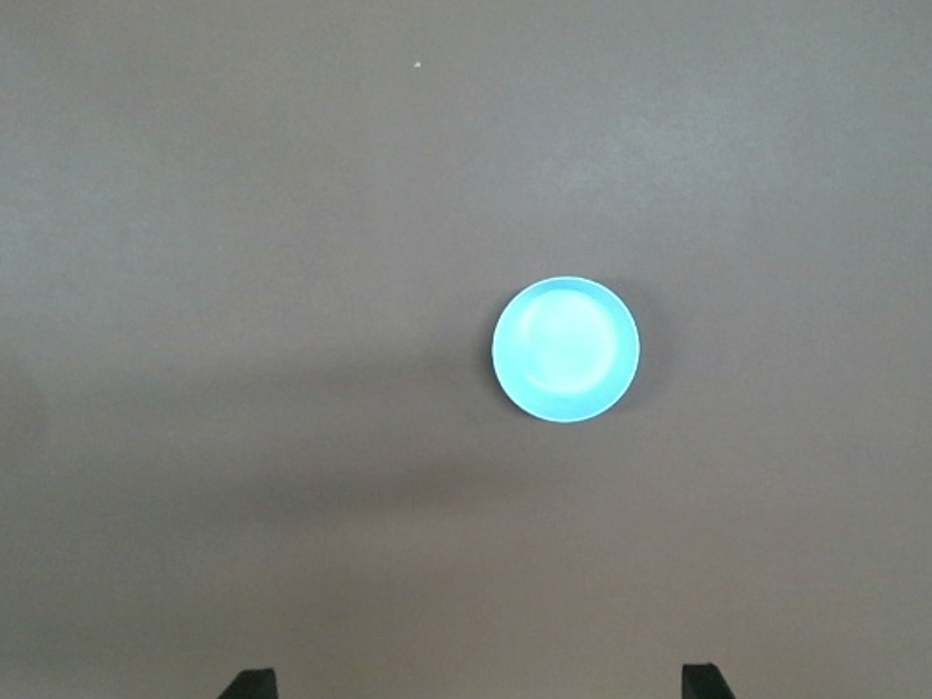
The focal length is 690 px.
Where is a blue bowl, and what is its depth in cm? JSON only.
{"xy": [566, 340], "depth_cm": 59.4}
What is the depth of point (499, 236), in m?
0.576
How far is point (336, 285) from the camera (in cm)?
59.1
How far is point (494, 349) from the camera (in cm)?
57.7
